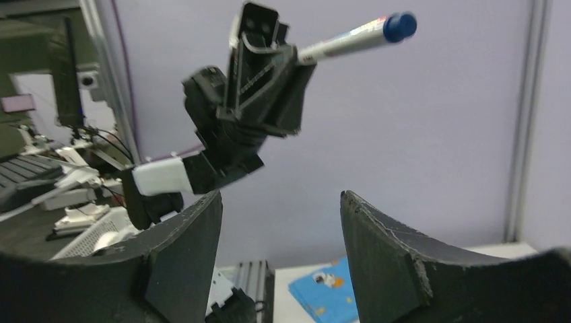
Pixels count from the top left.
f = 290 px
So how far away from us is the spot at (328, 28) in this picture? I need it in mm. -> About 681 millimetres.
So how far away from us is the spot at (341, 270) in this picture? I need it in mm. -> About 773 millimetres.
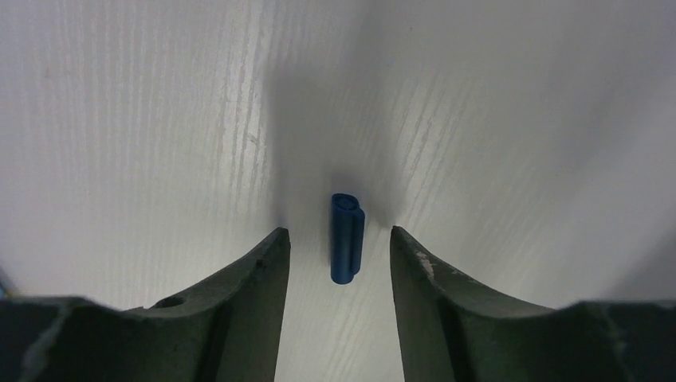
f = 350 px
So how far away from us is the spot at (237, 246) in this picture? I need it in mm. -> About 157 millimetres.
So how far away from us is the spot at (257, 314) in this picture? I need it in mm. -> About 93 millimetres.
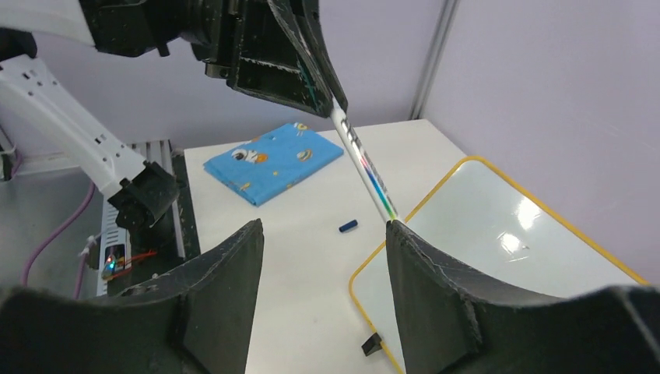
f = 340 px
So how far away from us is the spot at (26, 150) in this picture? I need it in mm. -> About 688 millimetres.
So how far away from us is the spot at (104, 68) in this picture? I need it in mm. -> About 657 millimetres.
